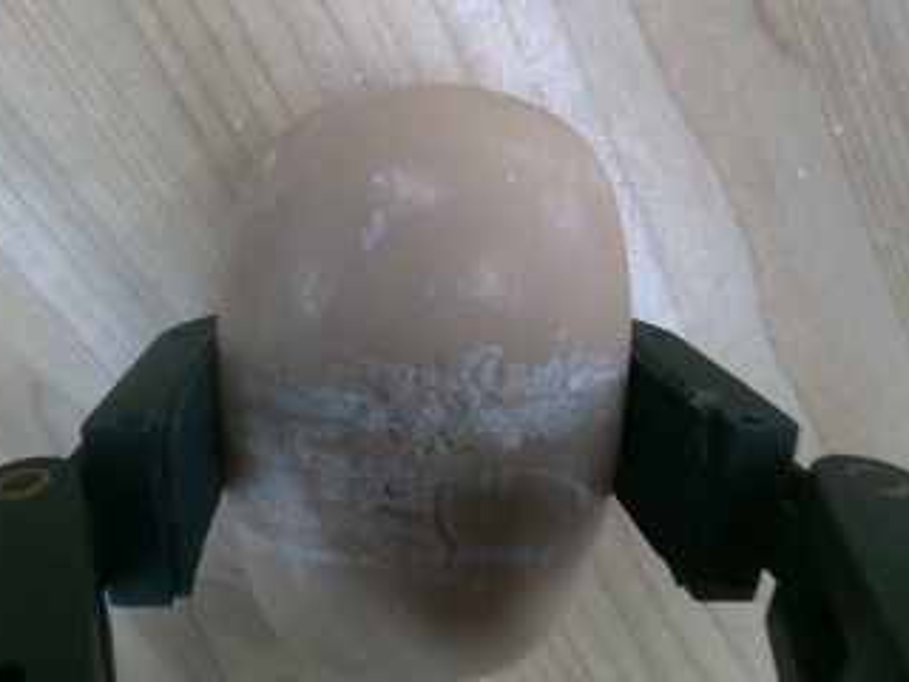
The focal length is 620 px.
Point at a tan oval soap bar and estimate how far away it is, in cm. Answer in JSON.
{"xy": [424, 305], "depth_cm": 6.9}
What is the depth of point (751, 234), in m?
0.098
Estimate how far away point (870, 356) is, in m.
0.104
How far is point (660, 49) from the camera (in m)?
0.091
